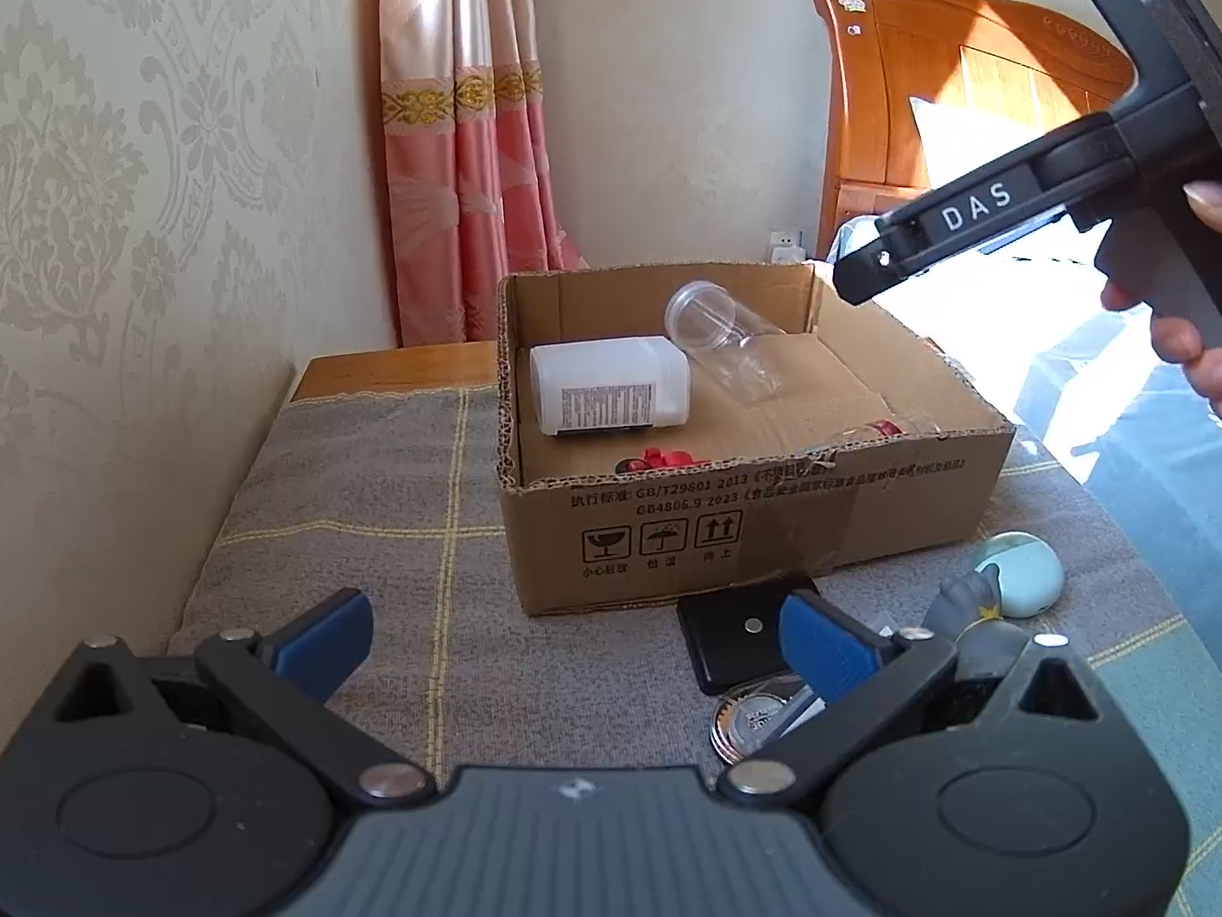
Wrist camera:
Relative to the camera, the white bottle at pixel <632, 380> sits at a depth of 0.339 m.
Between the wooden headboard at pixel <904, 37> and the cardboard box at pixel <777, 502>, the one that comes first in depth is the cardboard box.
